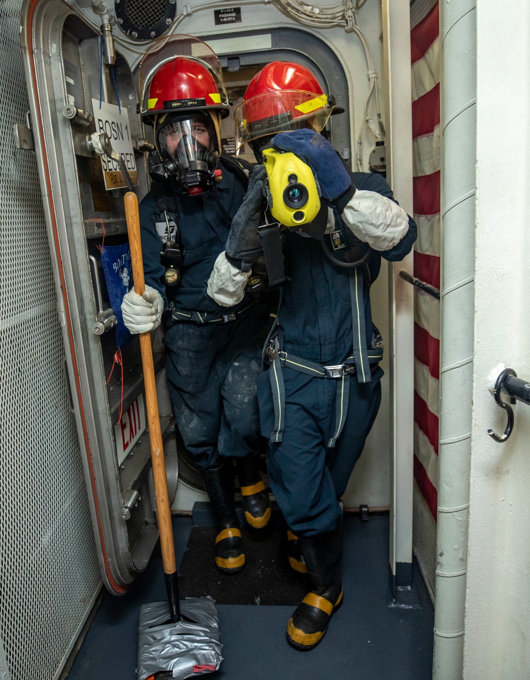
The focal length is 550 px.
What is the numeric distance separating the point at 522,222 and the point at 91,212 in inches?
59.0

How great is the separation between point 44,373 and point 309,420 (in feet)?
3.15

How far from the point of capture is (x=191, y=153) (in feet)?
6.95

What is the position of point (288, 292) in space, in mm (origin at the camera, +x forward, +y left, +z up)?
(2074, -86, 179)

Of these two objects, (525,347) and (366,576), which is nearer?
(525,347)

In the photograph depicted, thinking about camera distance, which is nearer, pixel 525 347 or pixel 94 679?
pixel 525 347

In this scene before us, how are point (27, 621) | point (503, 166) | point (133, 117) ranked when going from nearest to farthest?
point (503, 166), point (27, 621), point (133, 117)

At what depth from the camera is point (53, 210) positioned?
5.80 ft

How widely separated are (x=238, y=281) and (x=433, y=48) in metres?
1.11

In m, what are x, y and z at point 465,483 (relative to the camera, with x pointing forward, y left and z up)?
(1.27, -0.46, -0.33)

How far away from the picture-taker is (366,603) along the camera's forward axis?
2.39 meters

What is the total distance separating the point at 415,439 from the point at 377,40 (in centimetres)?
179

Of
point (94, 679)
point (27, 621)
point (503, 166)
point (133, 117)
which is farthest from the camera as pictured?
point (133, 117)

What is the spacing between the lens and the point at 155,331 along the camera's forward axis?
275 cm

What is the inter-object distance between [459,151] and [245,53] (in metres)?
1.70

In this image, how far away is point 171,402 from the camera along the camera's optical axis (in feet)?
8.95

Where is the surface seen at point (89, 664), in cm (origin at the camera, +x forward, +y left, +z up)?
(215, 68, -126)

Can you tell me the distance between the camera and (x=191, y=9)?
8.04 ft

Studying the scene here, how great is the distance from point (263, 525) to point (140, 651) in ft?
2.80

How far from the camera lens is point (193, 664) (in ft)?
6.49

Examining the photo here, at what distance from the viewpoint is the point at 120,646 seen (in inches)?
87.3

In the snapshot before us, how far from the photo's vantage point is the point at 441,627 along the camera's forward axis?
1.38m

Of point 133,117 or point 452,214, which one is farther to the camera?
point 133,117
